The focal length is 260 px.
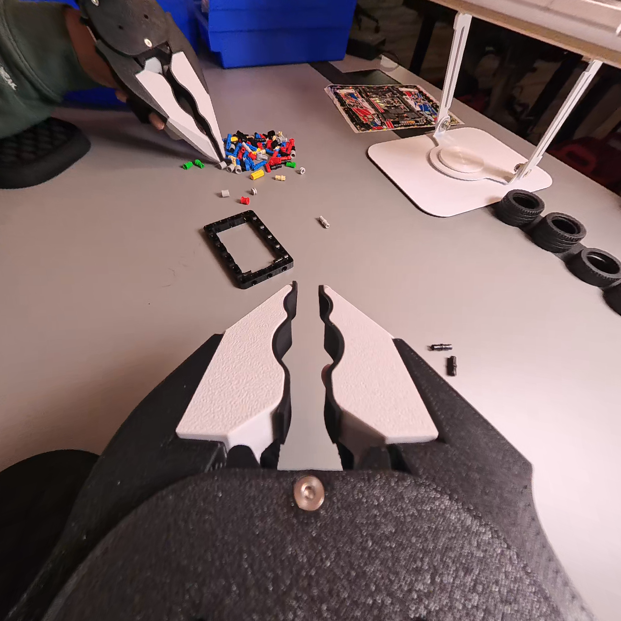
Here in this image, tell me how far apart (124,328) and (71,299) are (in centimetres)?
5.8

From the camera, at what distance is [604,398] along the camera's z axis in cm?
20.5

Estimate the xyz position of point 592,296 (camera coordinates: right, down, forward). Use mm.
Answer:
(282, -14, 260)

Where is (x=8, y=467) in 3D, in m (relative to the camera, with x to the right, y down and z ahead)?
(-0.169, 0.088, 0.146)

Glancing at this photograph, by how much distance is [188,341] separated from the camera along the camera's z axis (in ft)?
0.683

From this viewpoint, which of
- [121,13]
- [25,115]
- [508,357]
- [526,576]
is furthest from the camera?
[25,115]

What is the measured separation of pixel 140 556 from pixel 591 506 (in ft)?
0.841

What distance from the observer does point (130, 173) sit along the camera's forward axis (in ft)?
1.034

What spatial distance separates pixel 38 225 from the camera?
0.858ft

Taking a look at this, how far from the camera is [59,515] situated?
134mm

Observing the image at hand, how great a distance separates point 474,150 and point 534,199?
5.36 inches

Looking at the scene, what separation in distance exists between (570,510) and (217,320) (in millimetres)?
275

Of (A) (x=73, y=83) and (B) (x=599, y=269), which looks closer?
(B) (x=599, y=269)

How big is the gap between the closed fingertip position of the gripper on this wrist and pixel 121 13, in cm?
33.1

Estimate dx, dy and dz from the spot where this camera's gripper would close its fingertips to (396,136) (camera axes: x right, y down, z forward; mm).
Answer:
(134, -257, 255)

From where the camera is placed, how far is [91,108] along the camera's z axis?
38.9 centimetres

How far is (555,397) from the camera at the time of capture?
203 millimetres

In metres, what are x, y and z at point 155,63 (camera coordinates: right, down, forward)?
(-0.169, -0.268, 0.283)

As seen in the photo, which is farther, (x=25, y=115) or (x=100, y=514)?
(x=25, y=115)

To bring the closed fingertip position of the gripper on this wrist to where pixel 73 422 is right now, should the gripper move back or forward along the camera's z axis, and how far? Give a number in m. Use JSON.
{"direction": "forward", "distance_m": 0.020}

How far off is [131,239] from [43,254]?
0.075 m

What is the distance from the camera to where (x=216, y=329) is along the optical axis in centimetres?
21.5

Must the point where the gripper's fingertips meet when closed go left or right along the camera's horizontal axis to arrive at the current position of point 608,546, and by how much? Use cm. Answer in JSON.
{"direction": "right", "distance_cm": 17.9}

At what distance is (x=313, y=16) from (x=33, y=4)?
439 millimetres

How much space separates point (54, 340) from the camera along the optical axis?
0.201 metres

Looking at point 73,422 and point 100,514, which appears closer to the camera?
point 100,514

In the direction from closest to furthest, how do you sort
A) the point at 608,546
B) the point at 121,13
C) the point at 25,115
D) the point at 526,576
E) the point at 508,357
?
1. the point at 526,576
2. the point at 608,546
3. the point at 508,357
4. the point at 121,13
5. the point at 25,115
